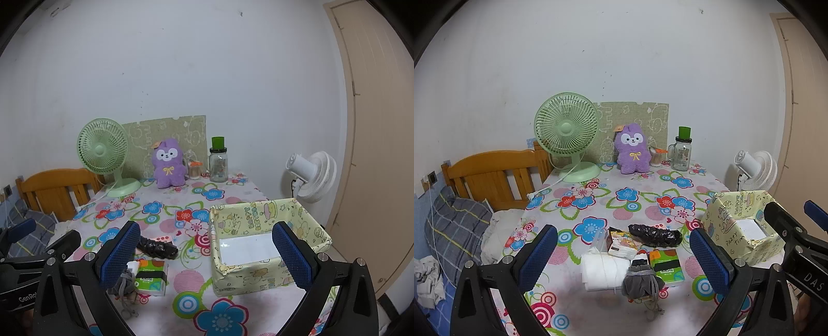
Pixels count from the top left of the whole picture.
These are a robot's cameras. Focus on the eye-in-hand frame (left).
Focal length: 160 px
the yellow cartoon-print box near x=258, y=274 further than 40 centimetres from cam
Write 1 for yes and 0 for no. 0
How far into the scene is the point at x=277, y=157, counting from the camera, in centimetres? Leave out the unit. 82.9
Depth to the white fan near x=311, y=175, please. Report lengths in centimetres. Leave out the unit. 67.6
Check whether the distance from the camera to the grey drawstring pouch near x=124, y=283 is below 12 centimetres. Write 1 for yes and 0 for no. 0
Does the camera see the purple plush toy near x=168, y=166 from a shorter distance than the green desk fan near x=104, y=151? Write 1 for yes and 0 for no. 0
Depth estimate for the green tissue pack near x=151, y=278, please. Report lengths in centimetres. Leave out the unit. 23.0
